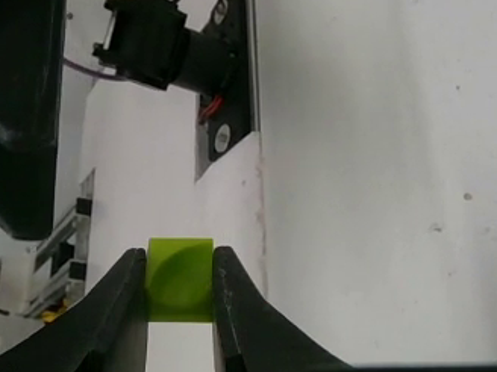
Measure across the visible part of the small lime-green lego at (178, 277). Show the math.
Real size ~ 2.0 cm
Edge pixels: (178, 238), (178, 321)
Apparent size = 321 - 238 = 83 px
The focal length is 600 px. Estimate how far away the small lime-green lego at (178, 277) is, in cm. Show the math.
Distance = focal length * real size / apparent size = 600 * 2.0 / 83 = 14.5 cm
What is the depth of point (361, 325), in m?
0.389
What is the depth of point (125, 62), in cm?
57.3
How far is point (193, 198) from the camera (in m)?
0.658
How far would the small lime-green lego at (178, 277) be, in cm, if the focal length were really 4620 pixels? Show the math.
Distance = focal length * real size / apparent size = 4620 * 2.0 / 83 = 111.3 cm
